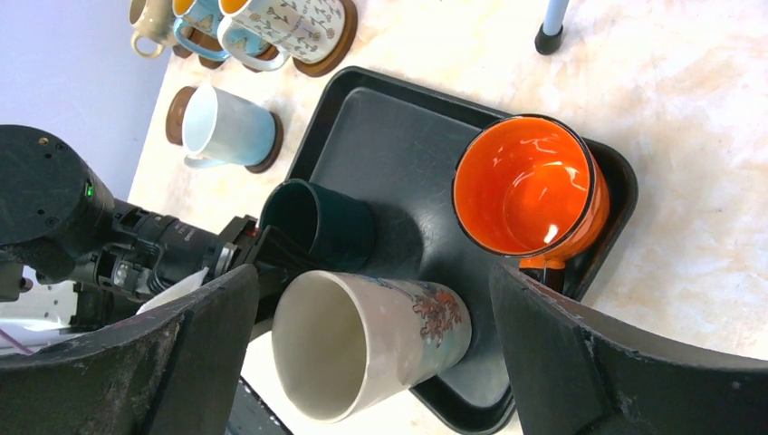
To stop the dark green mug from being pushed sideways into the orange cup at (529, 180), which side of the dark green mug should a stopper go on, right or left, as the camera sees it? right
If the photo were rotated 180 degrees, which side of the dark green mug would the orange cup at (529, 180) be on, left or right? left
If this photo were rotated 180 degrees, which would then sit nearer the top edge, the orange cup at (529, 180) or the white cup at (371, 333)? the white cup
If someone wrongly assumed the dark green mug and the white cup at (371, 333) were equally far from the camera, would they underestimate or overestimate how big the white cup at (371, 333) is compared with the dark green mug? overestimate
